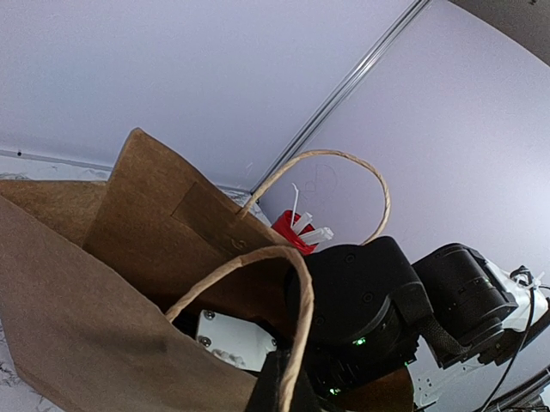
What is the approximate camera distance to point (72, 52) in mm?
380

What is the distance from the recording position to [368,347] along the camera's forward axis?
141mm

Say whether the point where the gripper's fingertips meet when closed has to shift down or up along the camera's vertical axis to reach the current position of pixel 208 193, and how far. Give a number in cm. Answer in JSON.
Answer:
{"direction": "up", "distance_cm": 6.4}

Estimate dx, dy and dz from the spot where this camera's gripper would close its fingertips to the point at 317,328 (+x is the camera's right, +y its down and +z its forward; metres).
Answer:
(0.017, 0.004, 0.041)

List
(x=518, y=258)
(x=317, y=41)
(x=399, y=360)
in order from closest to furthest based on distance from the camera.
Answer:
1. (x=399, y=360)
2. (x=518, y=258)
3. (x=317, y=41)

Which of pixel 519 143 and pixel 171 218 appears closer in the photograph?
pixel 171 218

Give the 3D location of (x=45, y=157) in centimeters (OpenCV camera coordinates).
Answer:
(-49.0, -11.3, 46.3)

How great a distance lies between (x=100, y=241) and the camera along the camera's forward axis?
0.17 metres

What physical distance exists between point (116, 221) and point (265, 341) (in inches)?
5.23

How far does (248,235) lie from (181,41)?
20.24 inches

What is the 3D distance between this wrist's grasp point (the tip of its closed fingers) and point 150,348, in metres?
0.07

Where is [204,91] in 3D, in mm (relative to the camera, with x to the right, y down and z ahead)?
(-177, -282, 626)

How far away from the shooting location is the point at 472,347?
14.8 centimetres

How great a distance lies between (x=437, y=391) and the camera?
378 millimetres

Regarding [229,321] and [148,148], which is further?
[229,321]

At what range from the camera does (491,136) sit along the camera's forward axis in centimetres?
60.4

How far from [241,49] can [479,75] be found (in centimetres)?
64.4

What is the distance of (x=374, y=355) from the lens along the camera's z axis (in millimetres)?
154

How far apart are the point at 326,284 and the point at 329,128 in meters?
0.83

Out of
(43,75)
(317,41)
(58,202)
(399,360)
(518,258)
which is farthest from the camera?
(317,41)

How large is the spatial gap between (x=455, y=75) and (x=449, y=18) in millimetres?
216

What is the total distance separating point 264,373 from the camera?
0.08 m

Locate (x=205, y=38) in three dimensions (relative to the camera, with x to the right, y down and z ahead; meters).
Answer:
(-0.157, -0.365, 0.523)

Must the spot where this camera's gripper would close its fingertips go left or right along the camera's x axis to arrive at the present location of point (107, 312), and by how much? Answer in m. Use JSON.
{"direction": "left", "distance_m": 0.087}

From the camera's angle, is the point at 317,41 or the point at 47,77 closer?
the point at 47,77

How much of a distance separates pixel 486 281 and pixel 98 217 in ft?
0.90

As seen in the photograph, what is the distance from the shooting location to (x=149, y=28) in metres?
0.44
